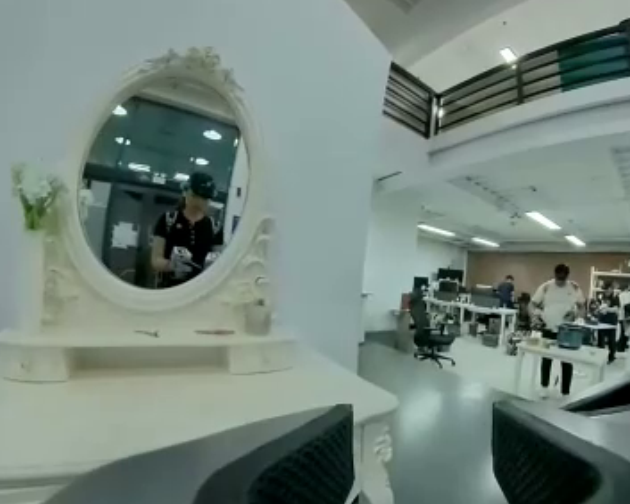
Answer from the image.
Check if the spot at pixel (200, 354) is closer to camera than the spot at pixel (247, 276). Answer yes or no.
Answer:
Yes
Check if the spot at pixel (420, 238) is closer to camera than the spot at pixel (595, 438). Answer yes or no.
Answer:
No
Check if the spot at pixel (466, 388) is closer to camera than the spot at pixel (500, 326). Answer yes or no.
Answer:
Yes
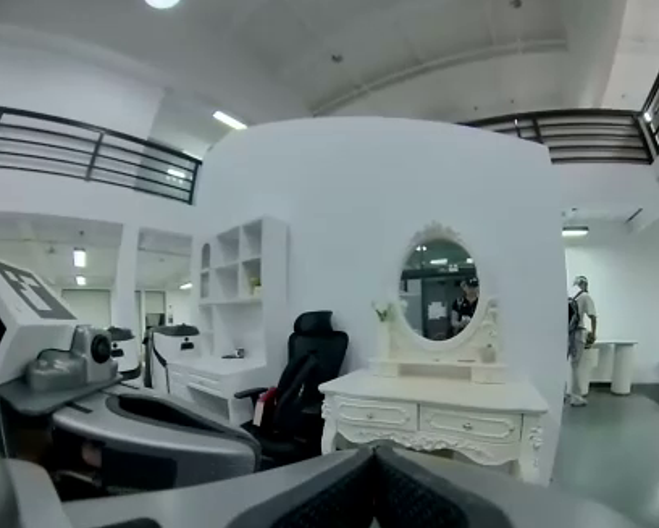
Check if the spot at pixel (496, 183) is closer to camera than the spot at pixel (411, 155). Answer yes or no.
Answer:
Yes
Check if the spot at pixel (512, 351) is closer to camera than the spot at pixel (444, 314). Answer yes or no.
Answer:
Yes
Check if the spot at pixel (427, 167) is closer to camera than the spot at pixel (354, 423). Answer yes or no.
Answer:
No
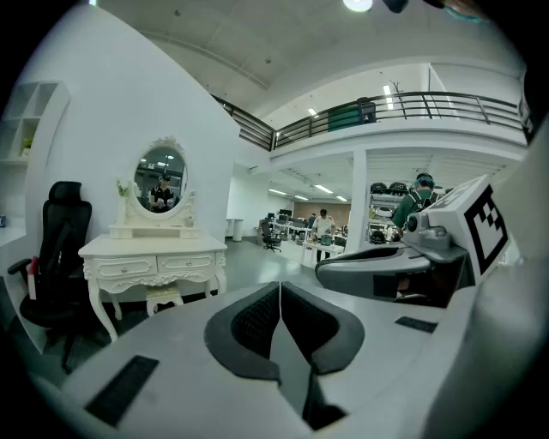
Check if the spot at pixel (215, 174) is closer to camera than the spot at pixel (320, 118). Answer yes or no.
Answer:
Yes
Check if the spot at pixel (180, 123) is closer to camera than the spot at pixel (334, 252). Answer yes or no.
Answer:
Yes
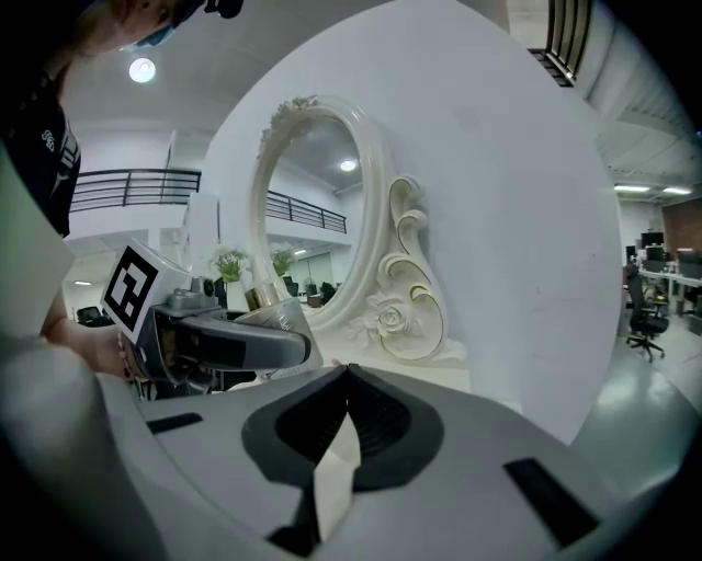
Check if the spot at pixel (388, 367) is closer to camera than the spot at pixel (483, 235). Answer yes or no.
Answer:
No
